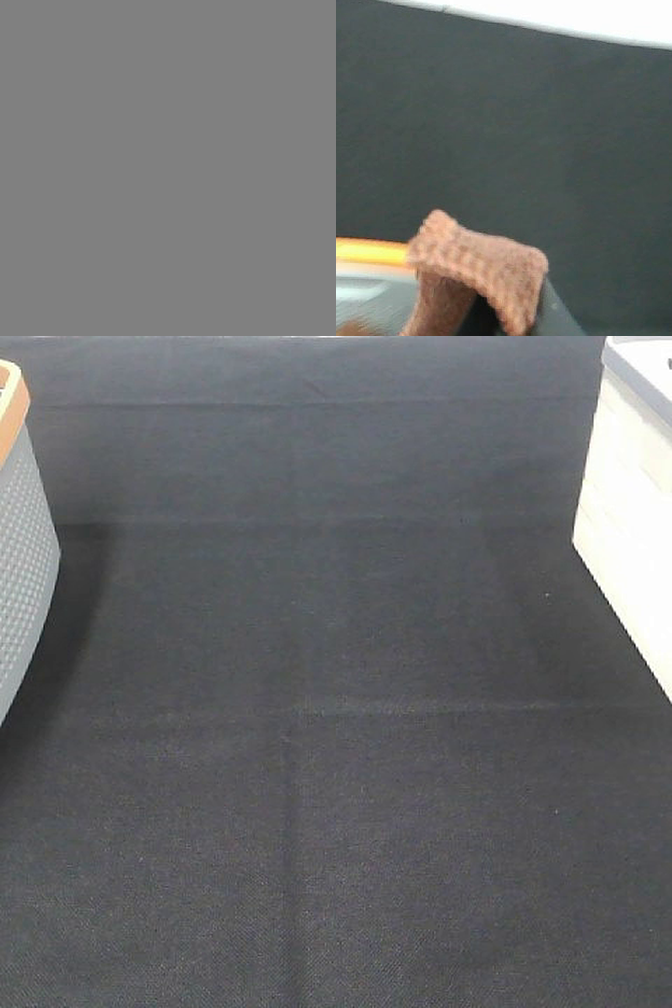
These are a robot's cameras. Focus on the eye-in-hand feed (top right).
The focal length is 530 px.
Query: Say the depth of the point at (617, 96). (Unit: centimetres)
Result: 95.6 centimetres
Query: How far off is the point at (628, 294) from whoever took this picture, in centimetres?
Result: 69.5 centimetres
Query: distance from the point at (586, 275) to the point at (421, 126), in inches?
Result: 12.6 inches
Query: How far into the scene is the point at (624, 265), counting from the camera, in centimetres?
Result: 72.3 centimetres
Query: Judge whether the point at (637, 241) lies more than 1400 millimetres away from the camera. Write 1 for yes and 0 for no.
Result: 0
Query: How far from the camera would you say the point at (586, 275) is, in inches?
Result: 27.5 inches
